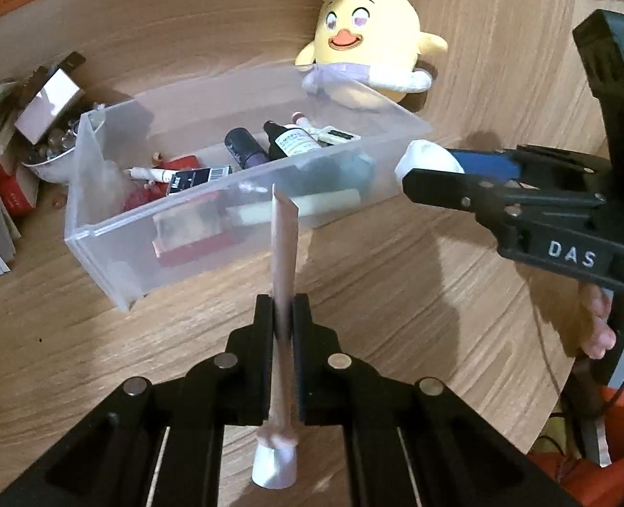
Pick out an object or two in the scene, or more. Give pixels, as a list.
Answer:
- clear plastic bin [91,187]
- pale pink tube [284,265]

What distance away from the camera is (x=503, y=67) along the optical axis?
253 mm

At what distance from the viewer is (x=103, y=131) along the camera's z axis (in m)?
0.200

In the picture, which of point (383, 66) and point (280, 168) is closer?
point (280, 168)

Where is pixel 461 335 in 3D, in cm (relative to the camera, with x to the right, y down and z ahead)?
(10.5, 5.9, 18.2)

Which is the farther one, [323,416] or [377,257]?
[377,257]

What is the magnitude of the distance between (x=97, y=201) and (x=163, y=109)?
11.4cm

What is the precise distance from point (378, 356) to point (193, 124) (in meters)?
0.259

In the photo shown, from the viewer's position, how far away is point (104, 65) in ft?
0.727

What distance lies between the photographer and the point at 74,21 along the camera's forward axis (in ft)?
0.516

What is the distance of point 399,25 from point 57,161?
1.293ft

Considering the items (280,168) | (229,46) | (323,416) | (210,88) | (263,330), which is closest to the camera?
(323,416)

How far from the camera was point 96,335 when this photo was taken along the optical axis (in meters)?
0.152

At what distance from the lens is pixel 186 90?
221 mm

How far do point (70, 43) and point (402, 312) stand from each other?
41.3 centimetres

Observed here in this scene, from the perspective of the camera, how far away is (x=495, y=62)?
258mm

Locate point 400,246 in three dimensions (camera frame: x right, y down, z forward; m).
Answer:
(0.071, -0.005, 0.227)

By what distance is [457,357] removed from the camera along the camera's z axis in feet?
0.566
